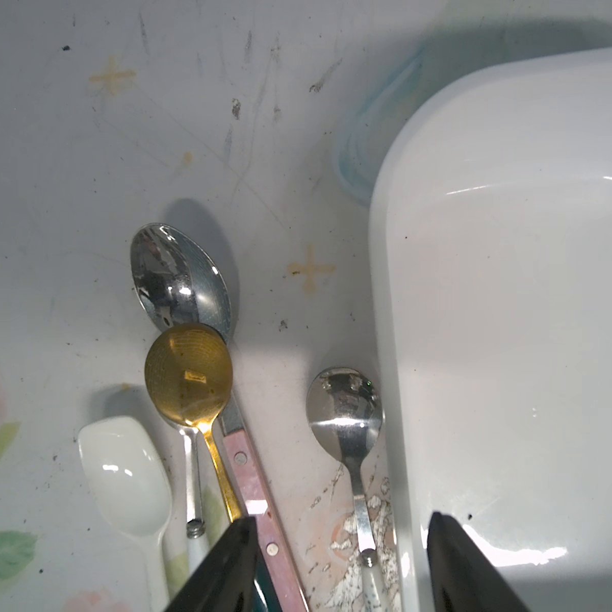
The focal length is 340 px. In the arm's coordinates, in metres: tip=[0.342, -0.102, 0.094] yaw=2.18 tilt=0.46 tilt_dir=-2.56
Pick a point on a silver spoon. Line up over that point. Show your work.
Silver spoon: pixel (345, 413)
Going straight down, the gripper lands at: (344, 434)
Error right in the image: about 0.000 m
Error up in the image: about 0.009 m
Image right, in the arm's axes = (cos(yaw), sin(yaw)) = (cos(2.18), sin(2.18)) = (-0.572, 0.820)
Image up, in the arm's axes = (-sin(yaw), cos(yaw)) = (-0.820, -0.572)
Move = error right * image right + error up * image up = 0.000 * (-0.572, 0.820) + 0.009 * (-0.820, -0.572) = (-0.007, -0.005) m
Target = tip + move = (0.342, -0.102) + (-0.007, -0.005) = (0.335, -0.107) m
Distance to move = sqrt((-0.007)^2 + (-0.005)^2) = 0.009 m
Lined up already (within 0.02 m)? 0.009 < 0.02, so yes
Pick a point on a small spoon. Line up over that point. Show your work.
Small spoon: pixel (120, 460)
Going straight down, the gripper lands at: (344, 434)
Error right in the image: about -0.108 m
Error up in the image: about -0.014 m
Image right, in the arm's axes = (cos(yaw), sin(yaw)) = (cos(2.18), sin(2.18)) = (-0.572, 0.820)
Image up, in the arm's axes = (-sin(yaw), cos(yaw)) = (-0.820, -0.572)
Move = error right * image right + error up * image up = -0.108 * (-0.572, 0.820) + (-0.014) * (-0.820, -0.572) = (0.073, -0.081) m
Target = tip + move = (0.342, -0.102) + (0.073, -0.081) = (0.415, -0.183) m
Distance to move = sqrt(0.073^2 + (-0.081)^2) = 0.109 m
Lined up already (within 0.02 m)? 0.109 >= 0.02, so no
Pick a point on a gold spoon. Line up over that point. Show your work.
Gold spoon: pixel (188, 360)
Going straight down, the gripper lands at: (344, 434)
Error right in the image: about -0.073 m
Error up in the image: about 0.032 m
Image right, in the arm's axes = (cos(yaw), sin(yaw)) = (cos(2.18), sin(2.18)) = (-0.572, 0.820)
Image up, in the arm's axes = (-sin(yaw), cos(yaw)) = (-0.820, -0.572)
Move = error right * image right + error up * image up = -0.073 * (-0.572, 0.820) + 0.032 * (-0.820, -0.572) = (0.016, -0.078) m
Target = tip + move = (0.342, -0.102) + (0.016, -0.078) = (0.358, -0.180) m
Distance to move = sqrt(0.016^2 + (-0.078)^2) = 0.080 m
Lined up already (within 0.02 m)? 0.080 >= 0.02, so no
